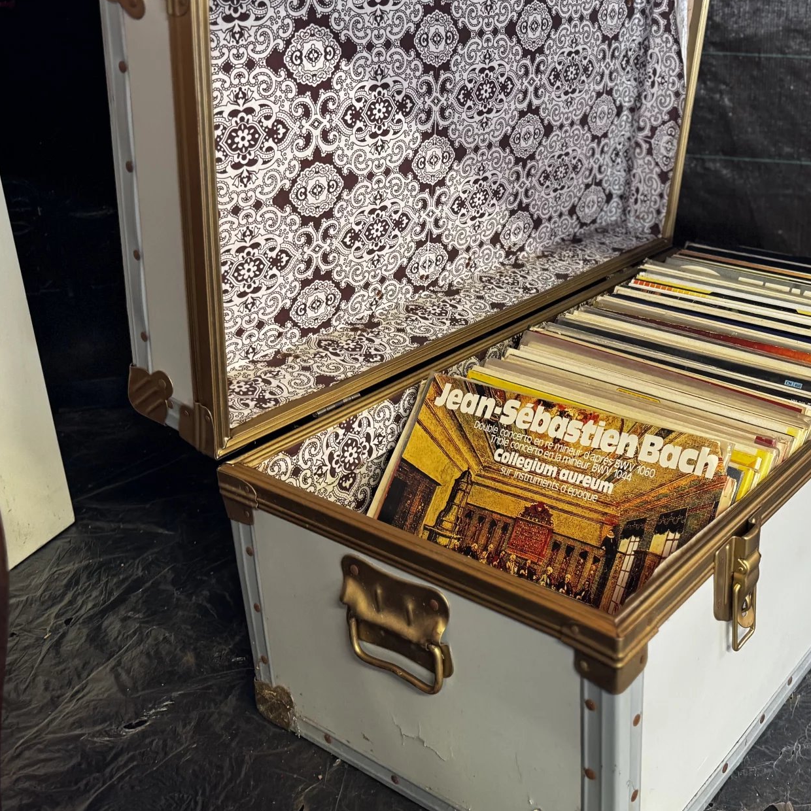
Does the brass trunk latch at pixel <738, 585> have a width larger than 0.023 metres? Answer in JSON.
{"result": true}
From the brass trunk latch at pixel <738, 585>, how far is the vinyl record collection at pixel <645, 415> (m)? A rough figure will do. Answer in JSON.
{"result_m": 0.2}
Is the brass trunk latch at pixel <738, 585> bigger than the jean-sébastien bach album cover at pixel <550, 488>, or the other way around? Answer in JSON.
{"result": "jean-s\u00e9bastien bach album cover"}
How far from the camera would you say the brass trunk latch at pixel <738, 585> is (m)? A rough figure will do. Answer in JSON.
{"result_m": 1.4}
